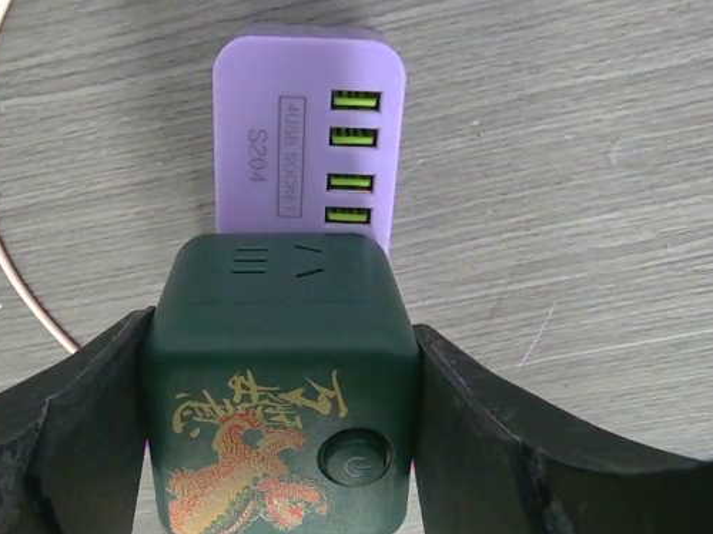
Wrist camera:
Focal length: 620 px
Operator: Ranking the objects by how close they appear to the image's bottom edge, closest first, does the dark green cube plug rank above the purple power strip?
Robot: yes
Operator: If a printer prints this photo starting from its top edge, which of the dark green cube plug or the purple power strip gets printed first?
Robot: the purple power strip
